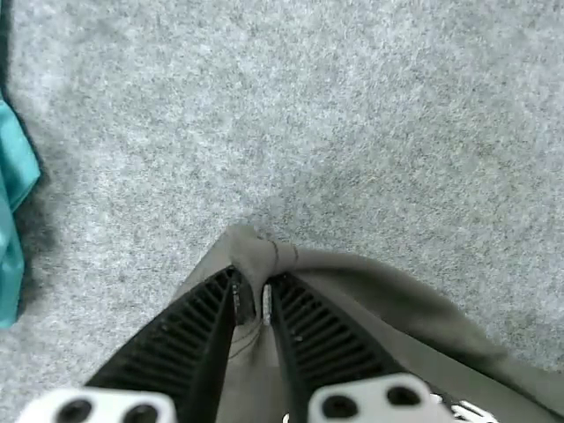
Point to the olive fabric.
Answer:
(252, 252)

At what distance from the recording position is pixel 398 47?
184 millimetres

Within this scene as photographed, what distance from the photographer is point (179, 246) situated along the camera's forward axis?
7.63 inches

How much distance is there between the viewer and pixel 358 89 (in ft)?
0.611

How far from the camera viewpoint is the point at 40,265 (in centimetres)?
18.9

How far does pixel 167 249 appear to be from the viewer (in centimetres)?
19.4

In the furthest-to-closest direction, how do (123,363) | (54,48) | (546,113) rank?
(546,113), (54,48), (123,363)

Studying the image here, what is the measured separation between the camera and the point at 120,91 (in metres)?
0.177

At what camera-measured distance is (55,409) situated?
69 mm

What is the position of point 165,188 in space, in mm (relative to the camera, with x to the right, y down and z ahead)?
(-50, -9, 188)

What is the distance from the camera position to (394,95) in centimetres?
18.8

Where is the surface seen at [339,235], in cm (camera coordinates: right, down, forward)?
(3.4, 1.4, 20.0)

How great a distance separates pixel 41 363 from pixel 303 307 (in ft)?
0.532

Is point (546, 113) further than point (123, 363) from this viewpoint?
Yes

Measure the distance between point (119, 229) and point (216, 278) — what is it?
8.9cm

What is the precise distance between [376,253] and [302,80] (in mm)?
92

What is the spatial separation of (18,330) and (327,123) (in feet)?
0.588

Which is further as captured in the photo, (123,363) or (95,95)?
(95,95)
